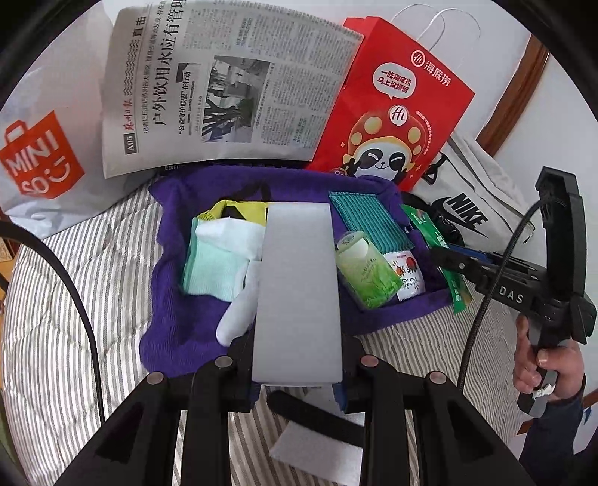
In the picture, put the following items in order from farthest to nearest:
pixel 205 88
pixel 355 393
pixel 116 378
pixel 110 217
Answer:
pixel 110 217, pixel 205 88, pixel 116 378, pixel 355 393

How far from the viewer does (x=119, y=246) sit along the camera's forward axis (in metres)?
0.194

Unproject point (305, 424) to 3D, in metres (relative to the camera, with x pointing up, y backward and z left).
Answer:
(-0.138, -0.156, -0.008)

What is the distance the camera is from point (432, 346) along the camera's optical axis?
24.0cm

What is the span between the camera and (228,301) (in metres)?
0.196

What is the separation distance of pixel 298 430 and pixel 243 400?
0.439ft

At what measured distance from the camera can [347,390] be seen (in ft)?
0.217

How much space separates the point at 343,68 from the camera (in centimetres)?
19.7

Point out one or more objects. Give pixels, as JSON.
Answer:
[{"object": "striped bed", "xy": [93, 280]}]

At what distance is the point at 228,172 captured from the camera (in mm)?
252

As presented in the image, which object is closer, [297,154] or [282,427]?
[282,427]

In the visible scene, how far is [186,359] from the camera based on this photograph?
0.427 ft

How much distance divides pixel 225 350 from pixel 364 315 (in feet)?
0.439

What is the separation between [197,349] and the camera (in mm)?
135

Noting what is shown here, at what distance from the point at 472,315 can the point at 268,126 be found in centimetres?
42.5

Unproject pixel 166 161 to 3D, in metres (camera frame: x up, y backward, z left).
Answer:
(0.100, -0.192, 0.131)

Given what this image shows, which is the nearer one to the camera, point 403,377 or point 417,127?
point 403,377
